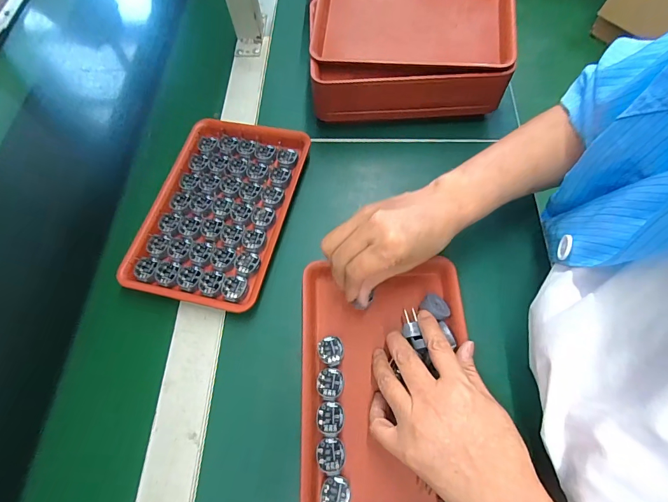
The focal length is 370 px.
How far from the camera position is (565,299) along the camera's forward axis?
10.75 inches

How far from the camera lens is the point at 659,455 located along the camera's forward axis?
20.9cm

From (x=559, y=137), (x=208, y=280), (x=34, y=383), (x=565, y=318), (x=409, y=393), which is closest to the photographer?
(x=565, y=318)

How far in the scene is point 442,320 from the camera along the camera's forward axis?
36.3 centimetres

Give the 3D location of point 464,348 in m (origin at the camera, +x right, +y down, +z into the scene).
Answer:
(0.118, 0.088, 0.339)

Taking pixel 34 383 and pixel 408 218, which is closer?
pixel 408 218

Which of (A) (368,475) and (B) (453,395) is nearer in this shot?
(B) (453,395)

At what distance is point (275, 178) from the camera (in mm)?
453

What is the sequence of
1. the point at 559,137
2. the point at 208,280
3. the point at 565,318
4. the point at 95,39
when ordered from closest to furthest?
the point at 565,318 → the point at 559,137 → the point at 208,280 → the point at 95,39

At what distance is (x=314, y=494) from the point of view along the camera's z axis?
0.314m

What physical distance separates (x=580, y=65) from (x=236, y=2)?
1547 millimetres

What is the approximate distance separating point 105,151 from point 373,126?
0.754m

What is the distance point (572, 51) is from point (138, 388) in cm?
196.0

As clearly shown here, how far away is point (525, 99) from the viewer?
1.584m

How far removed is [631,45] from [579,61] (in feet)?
5.061

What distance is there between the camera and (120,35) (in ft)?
4.830

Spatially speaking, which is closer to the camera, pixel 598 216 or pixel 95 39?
pixel 598 216

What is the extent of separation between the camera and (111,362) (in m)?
0.961

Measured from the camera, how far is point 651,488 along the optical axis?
21.2 centimetres

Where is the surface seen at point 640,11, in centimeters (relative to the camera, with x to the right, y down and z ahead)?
(114.5, -89.1, 139.8)

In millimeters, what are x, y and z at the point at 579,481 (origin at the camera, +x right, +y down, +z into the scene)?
(166, 156, 253)

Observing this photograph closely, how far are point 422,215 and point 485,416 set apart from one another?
6.40 inches

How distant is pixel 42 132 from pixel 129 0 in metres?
0.883
